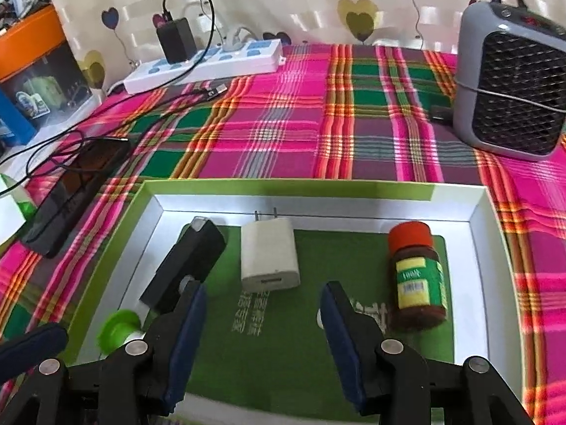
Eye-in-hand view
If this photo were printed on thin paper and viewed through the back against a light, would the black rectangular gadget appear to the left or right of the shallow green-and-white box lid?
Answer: right
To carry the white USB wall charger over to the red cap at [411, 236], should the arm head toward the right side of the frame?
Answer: yes
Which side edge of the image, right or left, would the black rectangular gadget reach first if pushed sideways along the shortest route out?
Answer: left
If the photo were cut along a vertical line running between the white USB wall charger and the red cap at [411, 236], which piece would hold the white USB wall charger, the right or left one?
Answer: left
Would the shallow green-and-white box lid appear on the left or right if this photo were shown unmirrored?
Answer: right
